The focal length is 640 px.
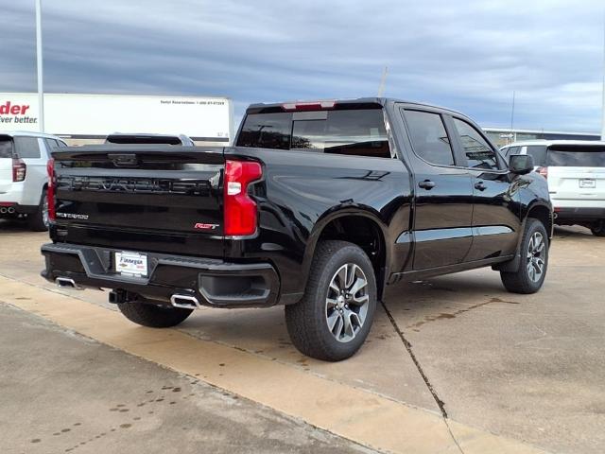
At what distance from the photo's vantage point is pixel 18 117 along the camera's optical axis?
35.2m

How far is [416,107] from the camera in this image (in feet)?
17.6

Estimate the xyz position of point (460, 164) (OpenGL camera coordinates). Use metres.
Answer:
(1.42, 0.56, -5.73)

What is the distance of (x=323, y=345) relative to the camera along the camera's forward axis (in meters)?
4.25

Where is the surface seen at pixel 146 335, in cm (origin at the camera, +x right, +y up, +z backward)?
(-126, -88, -520)

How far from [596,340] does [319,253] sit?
2430 millimetres

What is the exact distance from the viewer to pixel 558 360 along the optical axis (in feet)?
14.9

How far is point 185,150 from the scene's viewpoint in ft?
12.6

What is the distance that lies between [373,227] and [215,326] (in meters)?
1.70

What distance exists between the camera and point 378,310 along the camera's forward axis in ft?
19.8

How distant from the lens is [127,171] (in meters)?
4.13

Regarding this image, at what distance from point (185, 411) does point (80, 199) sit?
1715 mm

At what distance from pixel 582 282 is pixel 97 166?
19.2 ft

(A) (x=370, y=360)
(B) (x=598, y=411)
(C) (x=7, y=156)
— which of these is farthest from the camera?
(C) (x=7, y=156)

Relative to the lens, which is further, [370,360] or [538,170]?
[538,170]

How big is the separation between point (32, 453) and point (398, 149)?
3271 mm

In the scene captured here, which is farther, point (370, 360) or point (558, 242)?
point (558, 242)

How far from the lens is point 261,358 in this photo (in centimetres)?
457

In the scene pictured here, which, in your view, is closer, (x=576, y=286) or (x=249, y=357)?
(x=249, y=357)

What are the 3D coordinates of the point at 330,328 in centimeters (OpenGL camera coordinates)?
(19, -69, -433)

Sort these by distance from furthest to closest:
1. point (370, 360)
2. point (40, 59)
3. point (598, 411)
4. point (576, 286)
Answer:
point (40, 59) > point (576, 286) > point (370, 360) > point (598, 411)

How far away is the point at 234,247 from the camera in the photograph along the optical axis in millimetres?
3730

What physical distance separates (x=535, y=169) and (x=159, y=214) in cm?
922
